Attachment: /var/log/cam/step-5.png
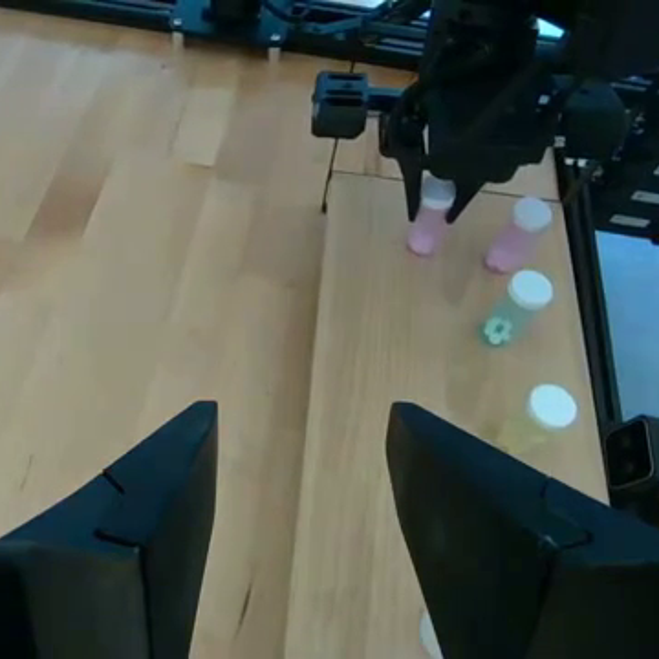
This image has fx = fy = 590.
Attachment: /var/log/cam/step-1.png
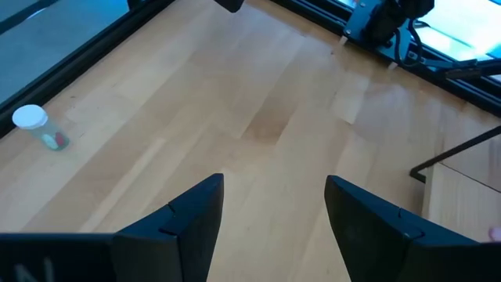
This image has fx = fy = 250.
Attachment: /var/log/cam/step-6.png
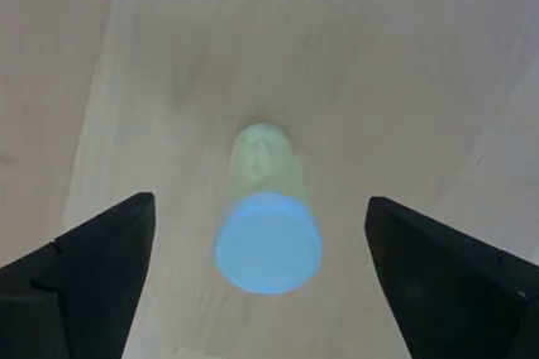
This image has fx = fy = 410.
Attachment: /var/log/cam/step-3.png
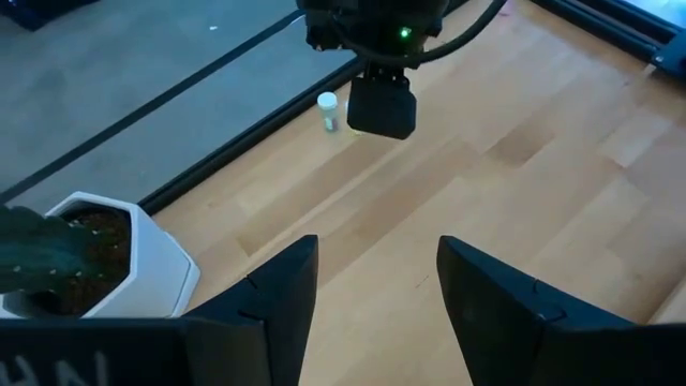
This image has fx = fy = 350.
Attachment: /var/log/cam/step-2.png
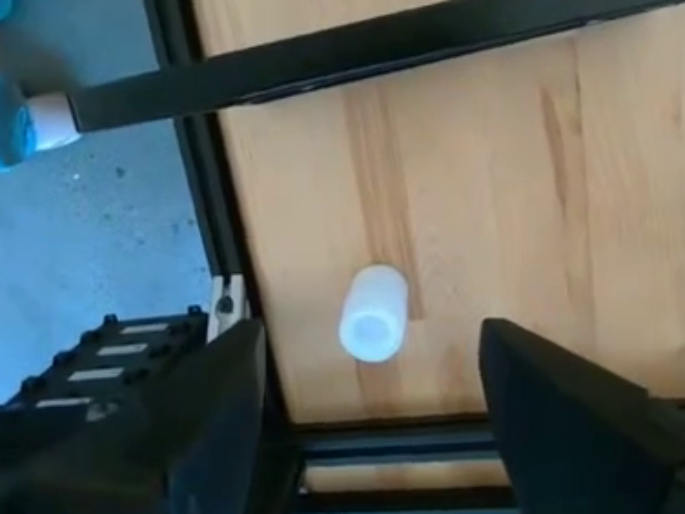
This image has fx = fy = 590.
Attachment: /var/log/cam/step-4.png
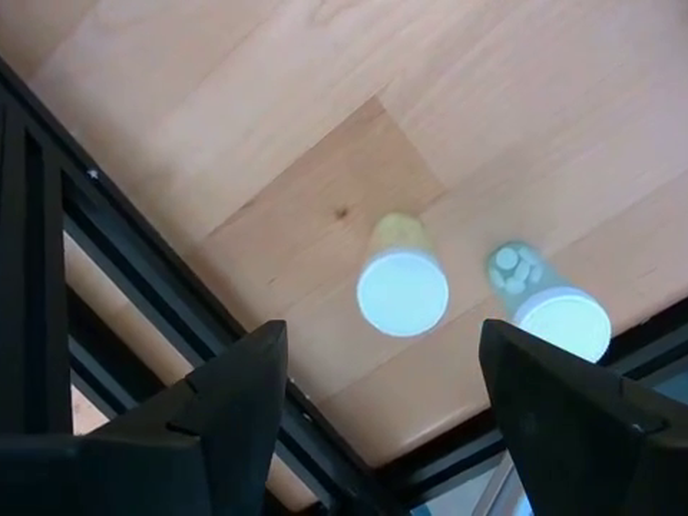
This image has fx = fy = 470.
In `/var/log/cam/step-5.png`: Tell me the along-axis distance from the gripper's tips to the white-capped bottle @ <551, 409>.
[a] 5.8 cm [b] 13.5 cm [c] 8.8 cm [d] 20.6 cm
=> d
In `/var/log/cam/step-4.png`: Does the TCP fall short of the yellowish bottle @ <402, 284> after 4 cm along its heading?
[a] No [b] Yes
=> a
